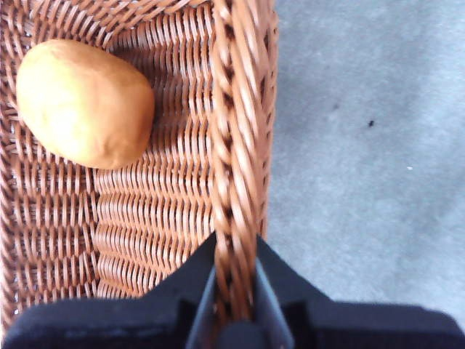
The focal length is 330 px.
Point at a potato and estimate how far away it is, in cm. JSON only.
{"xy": [83, 102], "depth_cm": 14.8}
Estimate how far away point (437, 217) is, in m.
0.19
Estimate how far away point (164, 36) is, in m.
0.18
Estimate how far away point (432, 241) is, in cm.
18.8
